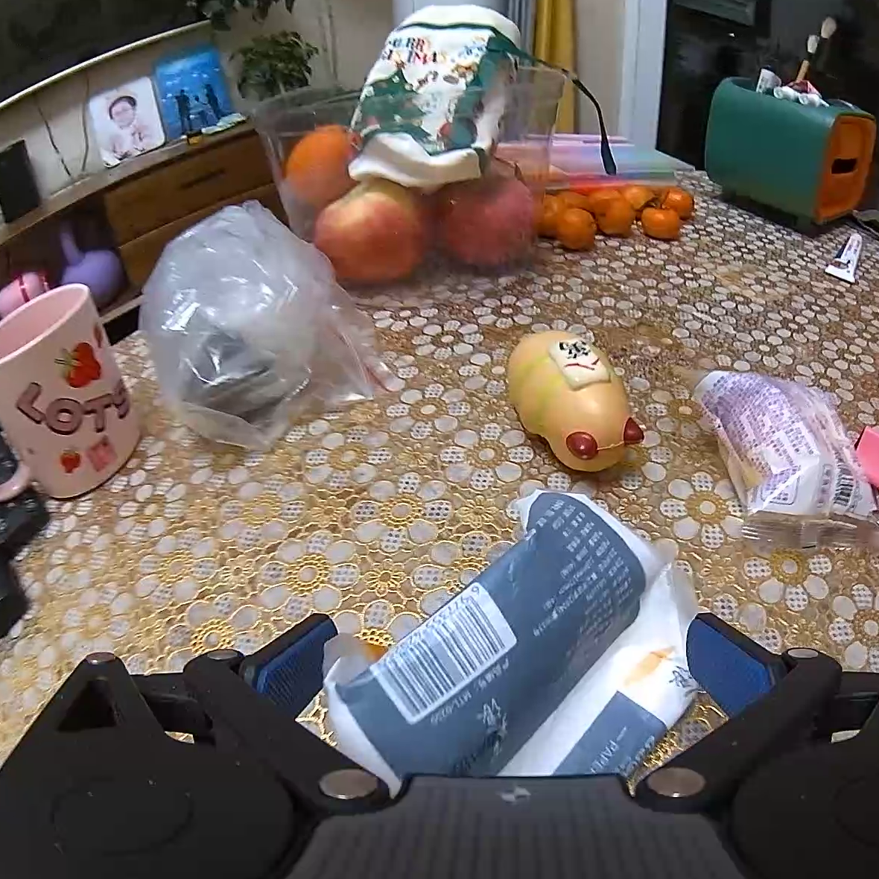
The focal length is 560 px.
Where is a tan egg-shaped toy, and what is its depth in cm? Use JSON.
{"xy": [566, 394], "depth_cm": 22.9}
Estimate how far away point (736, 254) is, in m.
0.439
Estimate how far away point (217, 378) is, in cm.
24.2
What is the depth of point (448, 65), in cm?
31.4
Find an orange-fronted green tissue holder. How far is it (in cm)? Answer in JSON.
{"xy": [798, 159], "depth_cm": 42.7}
